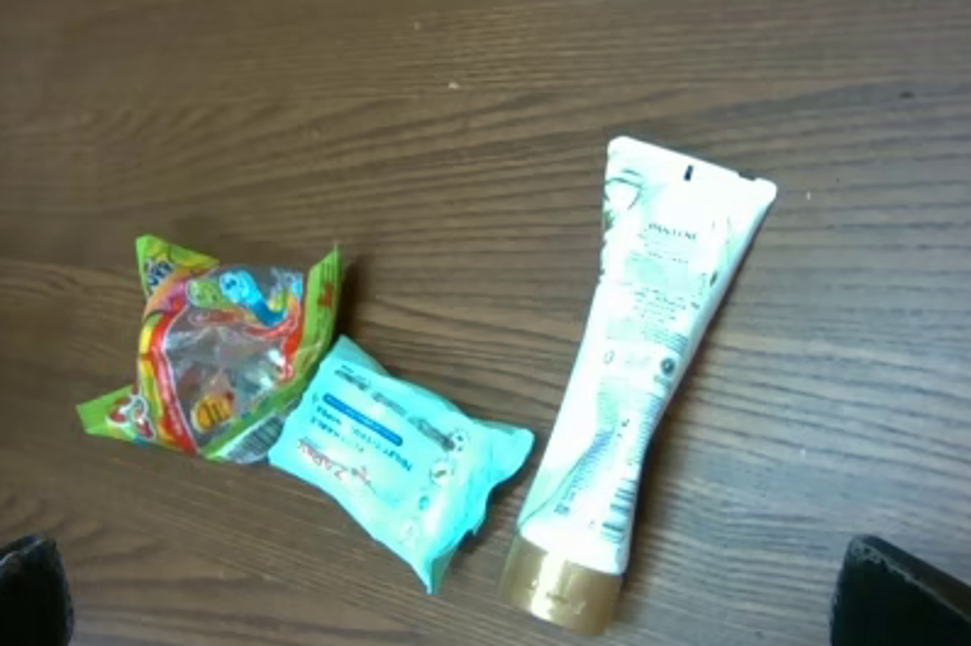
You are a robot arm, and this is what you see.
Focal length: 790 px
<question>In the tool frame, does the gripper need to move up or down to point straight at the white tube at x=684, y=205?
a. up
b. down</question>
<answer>b</answer>
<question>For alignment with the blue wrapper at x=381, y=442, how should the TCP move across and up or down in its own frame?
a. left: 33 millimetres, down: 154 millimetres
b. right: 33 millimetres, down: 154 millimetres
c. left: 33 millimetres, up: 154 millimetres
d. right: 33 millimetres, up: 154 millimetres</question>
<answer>a</answer>
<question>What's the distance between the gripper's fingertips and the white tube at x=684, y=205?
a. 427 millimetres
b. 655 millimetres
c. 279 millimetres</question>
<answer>c</answer>
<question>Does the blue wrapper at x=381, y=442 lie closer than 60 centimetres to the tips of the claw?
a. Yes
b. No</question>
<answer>a</answer>
